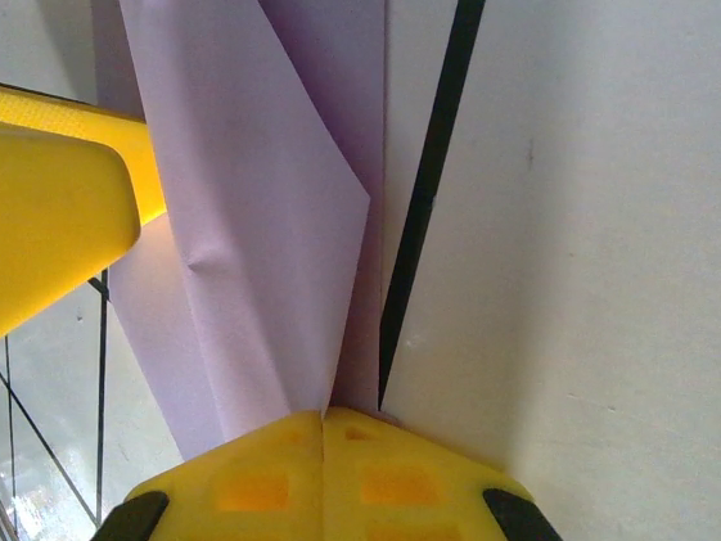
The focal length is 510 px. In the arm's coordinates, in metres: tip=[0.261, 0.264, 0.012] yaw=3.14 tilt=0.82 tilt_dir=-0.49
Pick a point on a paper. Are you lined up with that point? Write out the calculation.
Paper: pixel (258, 194)
Spot straight below the gripper: (332, 430)
Gap right in the picture: about -0.008 m
Gap up in the picture: about 0.044 m
Picture right, in the arm's axes = (cos(yaw), sin(yaw)) = (cos(3.14), sin(3.14)) = (-1.000, 0.002)
Picture up, in the arm's axes = (-sin(yaw), cos(yaw)) = (-0.002, -1.000)
Move = gap right * picture right + gap up * picture up = -0.008 * (-1.000, 0.002) + 0.044 * (-0.002, -1.000) = (0.008, -0.044) m
New position = tip + move = (0.261, 0.264) + (0.008, -0.044) = (0.269, 0.220) m
Length of the move = sqrt(0.008^2 + (-0.044)^2) = 0.045 m
Lined up (within 0.02 m)? 0.045 >= 0.02, so no
